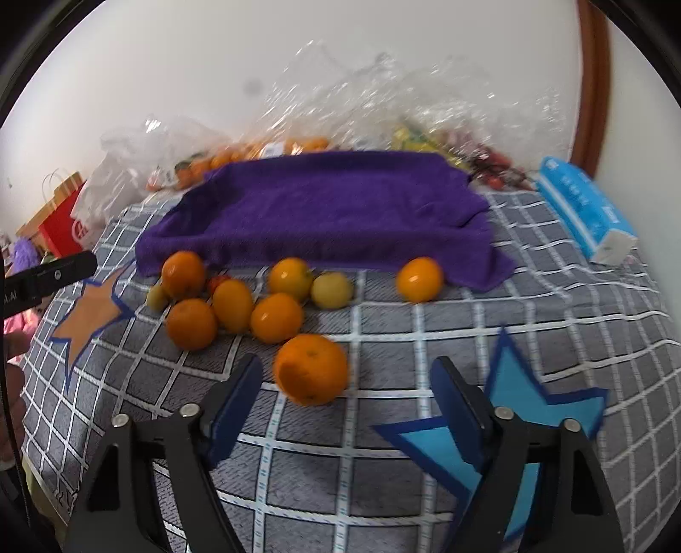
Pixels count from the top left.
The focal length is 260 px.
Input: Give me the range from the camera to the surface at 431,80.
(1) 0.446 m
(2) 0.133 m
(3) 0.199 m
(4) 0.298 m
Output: 4
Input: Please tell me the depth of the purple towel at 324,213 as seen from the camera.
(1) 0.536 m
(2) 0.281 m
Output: 2
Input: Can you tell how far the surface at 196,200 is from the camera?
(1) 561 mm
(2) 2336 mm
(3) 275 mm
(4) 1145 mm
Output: 3
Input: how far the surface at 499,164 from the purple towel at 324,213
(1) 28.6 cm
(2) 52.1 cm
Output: 1
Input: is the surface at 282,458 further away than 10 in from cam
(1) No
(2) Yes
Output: 1
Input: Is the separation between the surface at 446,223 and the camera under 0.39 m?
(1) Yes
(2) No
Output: 1
